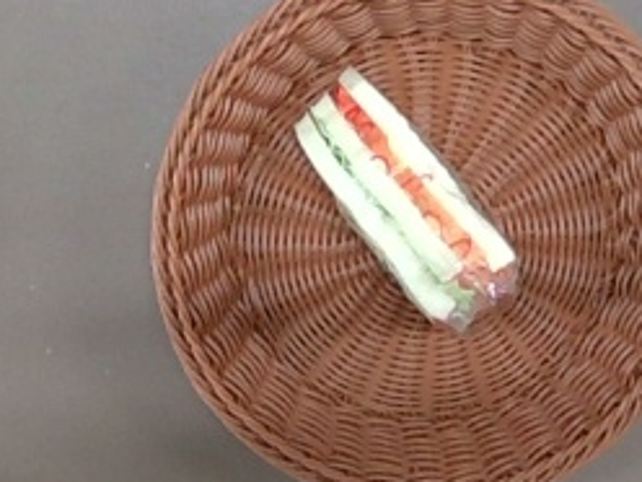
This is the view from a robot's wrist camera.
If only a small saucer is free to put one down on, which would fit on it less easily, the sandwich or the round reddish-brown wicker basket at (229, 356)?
The round reddish-brown wicker basket.

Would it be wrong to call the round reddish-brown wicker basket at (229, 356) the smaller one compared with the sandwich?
Yes.

